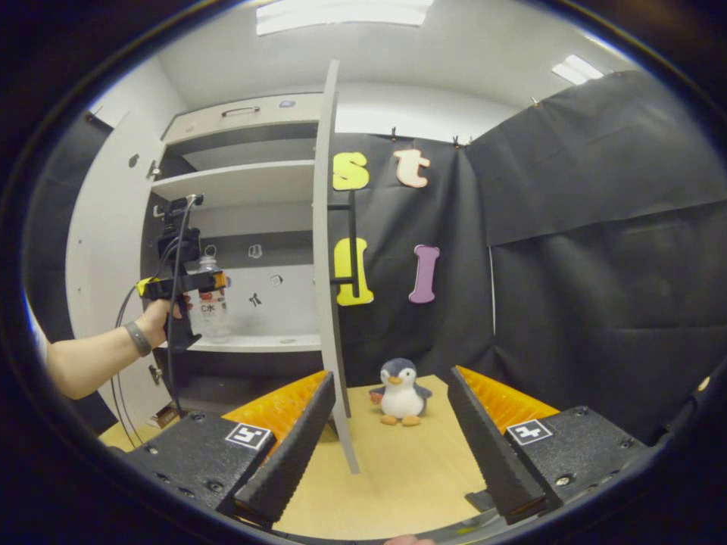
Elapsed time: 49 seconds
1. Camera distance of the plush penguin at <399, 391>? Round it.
Maybe 65 centimetres.
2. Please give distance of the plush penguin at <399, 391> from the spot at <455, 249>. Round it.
About 76 centimetres apart.
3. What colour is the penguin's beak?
The penguin's beak is orange.
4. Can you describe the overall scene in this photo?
A fisheye view shows two gripper jaws reaching over a wooden surface, with an open cabinet on the left and a soft toy in the middle. On the left, a person's arm holds another gripper device near a clear bottle on a shelf. Dark cloth covers the walls behind, with large letter shapes fixed to it.
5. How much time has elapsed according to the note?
The elapsed time is 49 seconds.
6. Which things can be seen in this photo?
A plush penguin, an open cabinet, a clear bottle, letter shapes, dark cloth, a person's arm and gripper devices can be seen.
